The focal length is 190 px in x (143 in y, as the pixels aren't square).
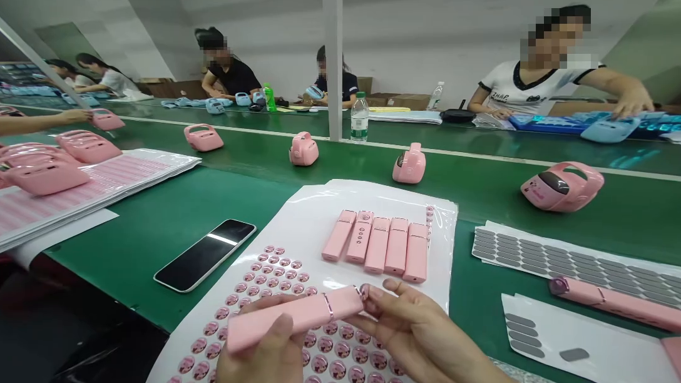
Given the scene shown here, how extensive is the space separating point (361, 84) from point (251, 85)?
1.834 m

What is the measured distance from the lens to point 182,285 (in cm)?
28.4

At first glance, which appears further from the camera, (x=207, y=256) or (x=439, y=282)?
(x=207, y=256)

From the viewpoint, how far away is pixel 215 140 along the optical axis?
72.8 cm

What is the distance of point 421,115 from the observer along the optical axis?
3.615 feet

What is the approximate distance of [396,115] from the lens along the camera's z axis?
3.704ft

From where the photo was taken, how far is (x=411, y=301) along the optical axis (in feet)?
0.652

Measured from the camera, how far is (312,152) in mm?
605

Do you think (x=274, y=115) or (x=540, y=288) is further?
(x=274, y=115)

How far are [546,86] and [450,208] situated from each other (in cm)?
129.4

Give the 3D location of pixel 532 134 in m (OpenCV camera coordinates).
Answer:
(0.868, -0.339, 0.900)

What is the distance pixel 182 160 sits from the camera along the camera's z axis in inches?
24.45

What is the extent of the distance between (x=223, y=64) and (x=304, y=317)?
2.098 metres

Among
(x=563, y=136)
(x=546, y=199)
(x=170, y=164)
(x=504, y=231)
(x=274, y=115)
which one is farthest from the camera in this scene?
(x=274, y=115)

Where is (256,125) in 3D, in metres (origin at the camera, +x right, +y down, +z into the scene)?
(-0.706, -0.725, 1.621)

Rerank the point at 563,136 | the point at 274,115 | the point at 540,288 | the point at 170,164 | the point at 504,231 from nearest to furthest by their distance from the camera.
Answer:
the point at 540,288, the point at 504,231, the point at 170,164, the point at 563,136, the point at 274,115

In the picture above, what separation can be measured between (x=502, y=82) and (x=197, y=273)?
172.6cm

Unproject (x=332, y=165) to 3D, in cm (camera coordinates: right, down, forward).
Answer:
(-3.0, -12.2, 69.7)

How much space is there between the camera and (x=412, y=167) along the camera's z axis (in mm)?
471

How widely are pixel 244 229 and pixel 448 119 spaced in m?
1.146

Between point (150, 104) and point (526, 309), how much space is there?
283.5 centimetres

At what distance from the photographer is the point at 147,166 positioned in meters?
0.593

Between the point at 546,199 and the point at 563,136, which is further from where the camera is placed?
the point at 563,136
